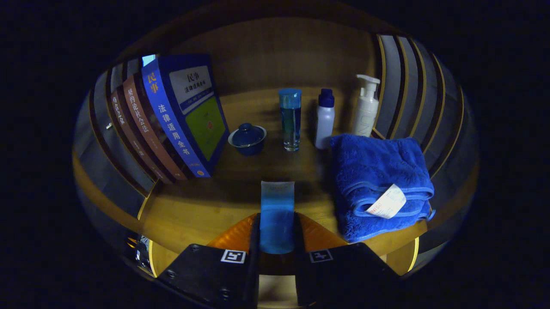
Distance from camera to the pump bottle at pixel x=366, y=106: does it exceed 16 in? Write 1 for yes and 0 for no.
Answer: 0
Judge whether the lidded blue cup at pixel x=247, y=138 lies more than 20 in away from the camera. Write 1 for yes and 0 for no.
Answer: 0
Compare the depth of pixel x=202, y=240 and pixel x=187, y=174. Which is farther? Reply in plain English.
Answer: Between pixel x=187, y=174 and pixel x=202, y=240, the one that lies farther from the camera is pixel x=187, y=174.
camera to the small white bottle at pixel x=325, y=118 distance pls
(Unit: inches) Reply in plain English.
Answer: Along the camera's viewing axis, the small white bottle at pixel x=325, y=118 is 9.0 in out.
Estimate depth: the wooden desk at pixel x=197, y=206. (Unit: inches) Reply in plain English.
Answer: The wooden desk at pixel x=197, y=206 appears at a camera distance of 7.7 in.
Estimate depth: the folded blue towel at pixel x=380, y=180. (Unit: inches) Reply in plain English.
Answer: The z-distance from the camera to the folded blue towel at pixel x=380, y=180 is 5.1 in.
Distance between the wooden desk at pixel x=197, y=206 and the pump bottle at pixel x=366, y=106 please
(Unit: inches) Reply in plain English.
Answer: The actual distance between the wooden desk at pixel x=197, y=206 and the pump bottle at pixel x=366, y=106 is close to 14.1 in.
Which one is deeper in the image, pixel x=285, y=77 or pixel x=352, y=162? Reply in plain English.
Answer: Between pixel x=352, y=162 and pixel x=285, y=77, the one lying at greater depth is pixel x=285, y=77.
